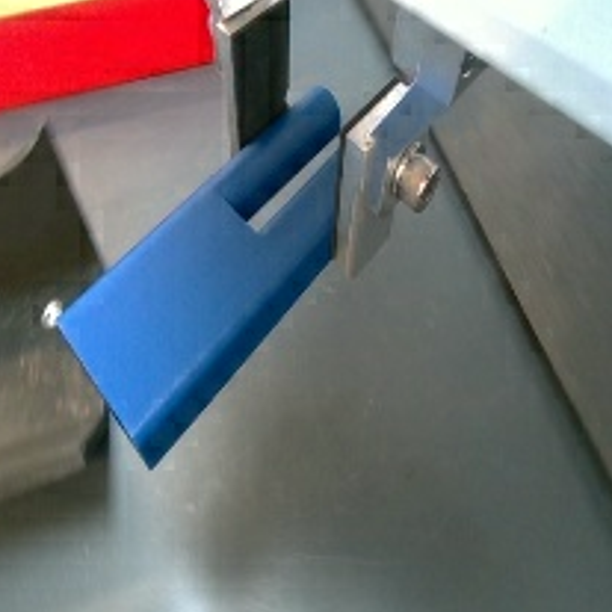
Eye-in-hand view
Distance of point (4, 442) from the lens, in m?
0.201 m.

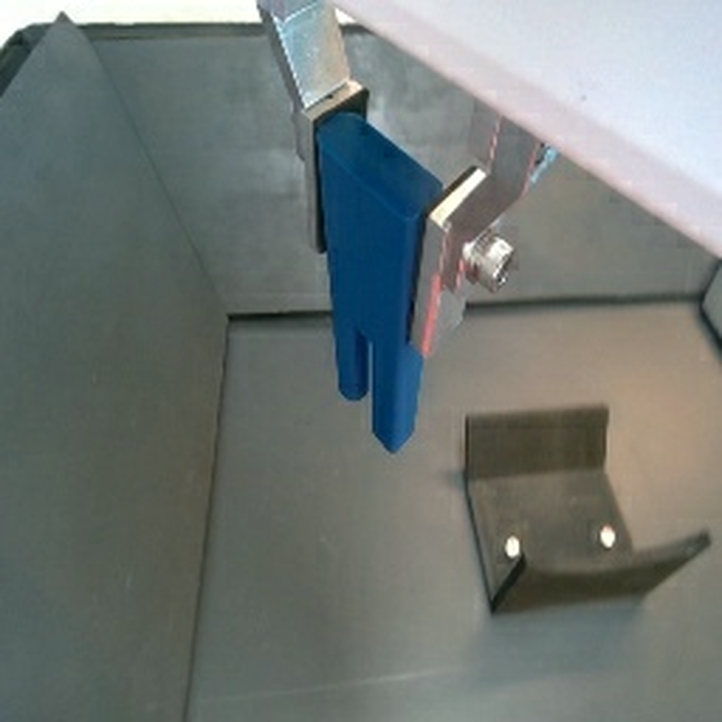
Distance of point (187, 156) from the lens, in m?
0.415 m.

